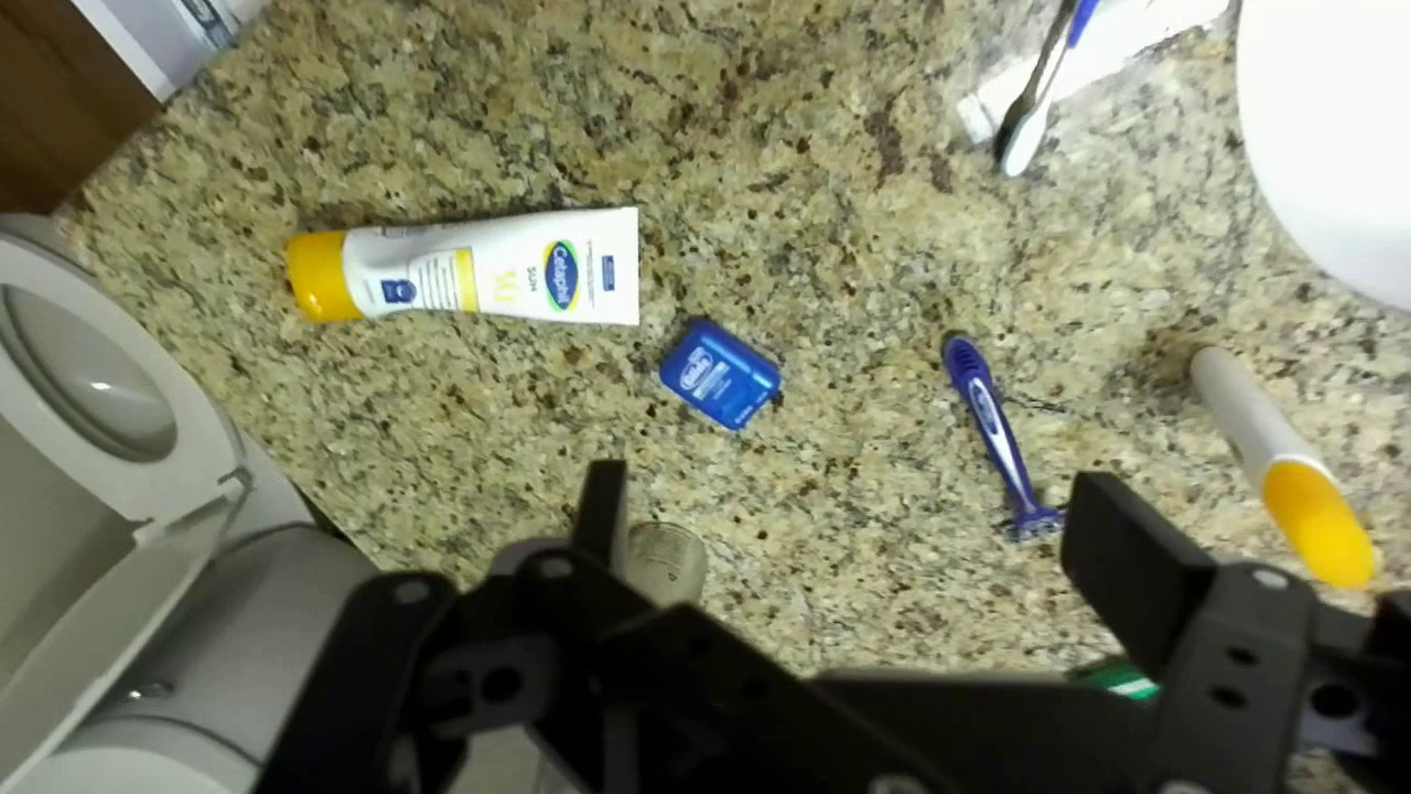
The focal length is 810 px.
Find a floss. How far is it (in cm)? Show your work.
Location: (719, 376)
Opposite edges: (676, 344), (762, 406)
Size in pixels = sqrt((762 - 676)^2 + (406 - 344)^2) = 106 px
Physical size ≈ 5.2 cm
Depth = focal length * physical size / size in pixels = 810 * 5.2 / 106 = 39.7 cm
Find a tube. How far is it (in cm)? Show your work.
Location: (495, 270)
Opposite edges: (287, 266), (639, 266)
Size in pixels = 639 - 287 = 352 px
Physical size ≈ 16.2 cm
Depth = focal length * physical size / size in pixels = 810 * 16.2 / 352 = 37.3 cm
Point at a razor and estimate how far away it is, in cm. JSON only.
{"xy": [998, 436], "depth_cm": 38.3}
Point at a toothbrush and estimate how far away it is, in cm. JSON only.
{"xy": [1064, 49], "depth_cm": 30.8}
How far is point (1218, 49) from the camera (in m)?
0.303
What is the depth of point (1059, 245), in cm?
35.1
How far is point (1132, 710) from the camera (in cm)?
9.2
